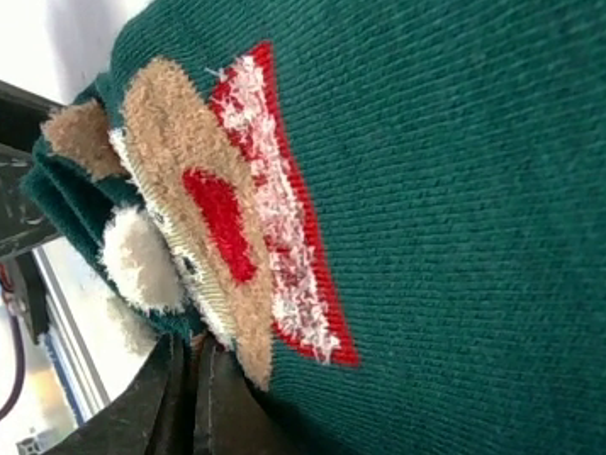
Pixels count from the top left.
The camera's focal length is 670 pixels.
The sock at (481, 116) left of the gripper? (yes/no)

no

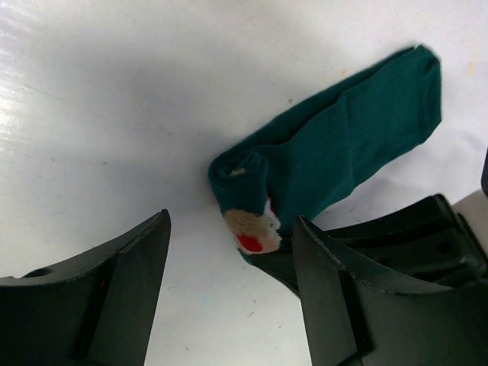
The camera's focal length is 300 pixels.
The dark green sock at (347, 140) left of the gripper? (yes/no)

no

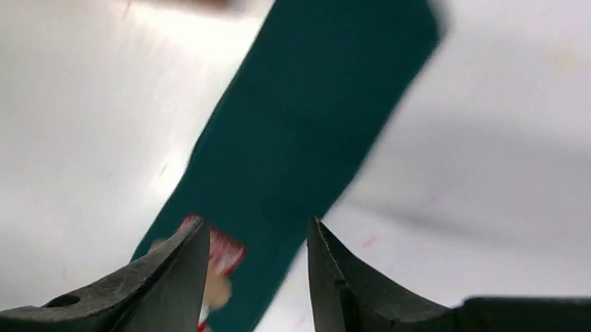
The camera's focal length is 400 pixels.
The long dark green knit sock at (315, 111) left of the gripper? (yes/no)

no

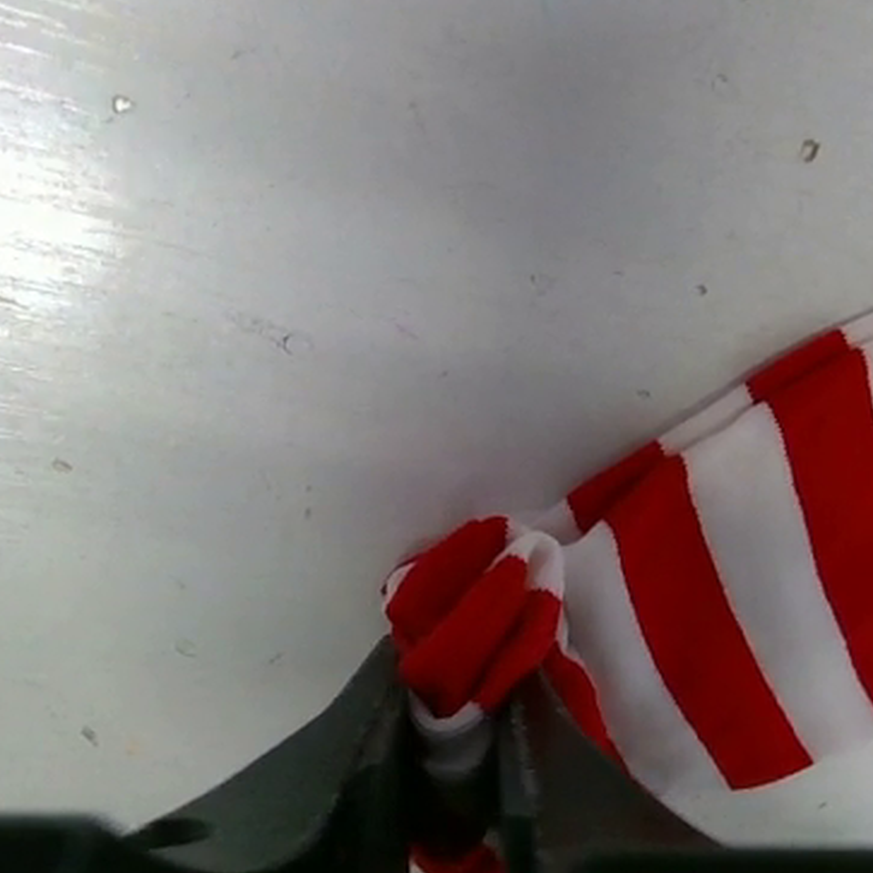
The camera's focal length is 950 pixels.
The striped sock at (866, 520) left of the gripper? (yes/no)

no

